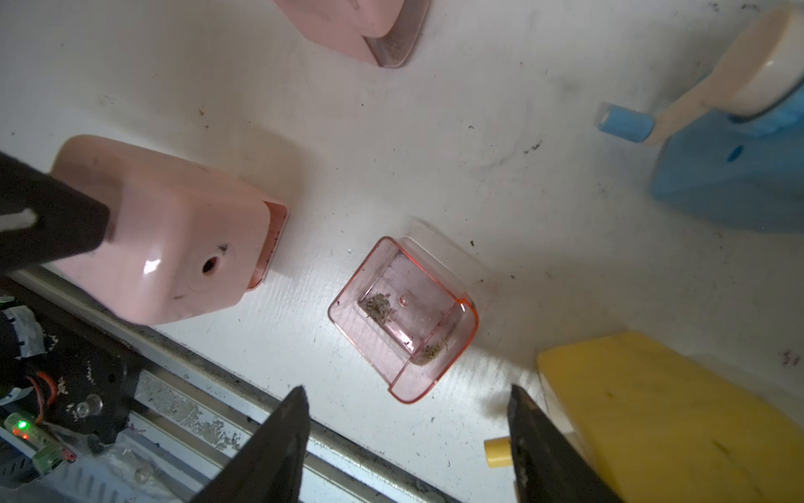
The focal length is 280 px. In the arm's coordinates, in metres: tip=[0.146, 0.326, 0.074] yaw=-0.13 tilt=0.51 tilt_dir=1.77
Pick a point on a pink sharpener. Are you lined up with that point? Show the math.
Pink sharpener: at (408, 320)
Where the gripper would land: (427, 346)
Gap right in the image ~ -0.011 m
Gap up in the image ~ 0.014 m
Image right, in the arm's axes = (cos(yaw), sin(yaw)) = (cos(-0.13), sin(-0.13)) = (0.992, -0.130)
Image up, in the arm's axes = (-sin(yaw), cos(yaw)) = (0.130, 0.992)
Move = gap right * image right + gap up * image up = -0.011 * (0.992, -0.130) + 0.014 * (0.130, 0.992) = (-0.009, 0.015) m
Goal = tip + move = (0.146, 0.326) + (-0.009, 0.015) = (0.137, 0.341) m
Distance to move = sqrt((-0.009)**2 + 0.015**2) = 0.017 m
Lined up (within 0.02 m)? 0.017 < 0.02, so yes
